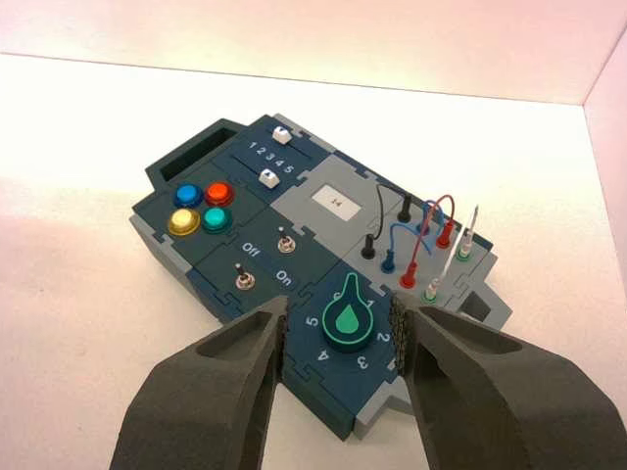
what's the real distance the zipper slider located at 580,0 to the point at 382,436 Zipper slider not found.
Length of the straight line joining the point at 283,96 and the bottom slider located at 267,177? ~11.5 inches.
